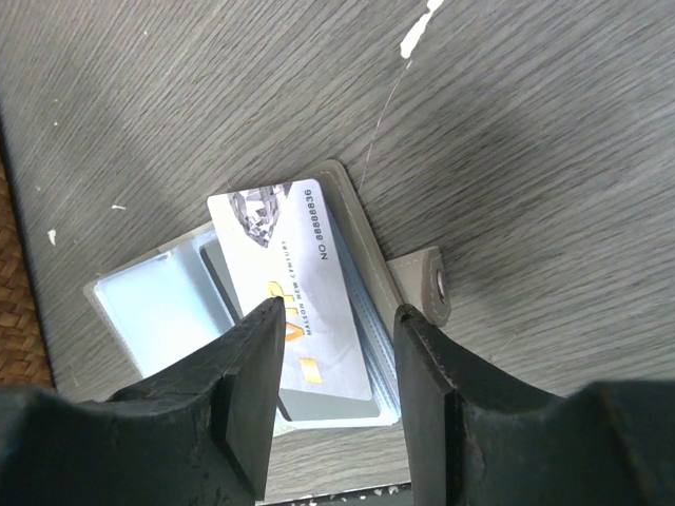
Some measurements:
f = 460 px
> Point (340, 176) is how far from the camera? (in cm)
16.1 centimetres
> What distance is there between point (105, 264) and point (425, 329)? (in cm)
19.4 centimetres
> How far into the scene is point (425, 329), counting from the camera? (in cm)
11.4 centimetres
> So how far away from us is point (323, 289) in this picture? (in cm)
16.4 centimetres
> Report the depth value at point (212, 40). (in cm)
16.7 centimetres
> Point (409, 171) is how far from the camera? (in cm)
15.0 centimetres
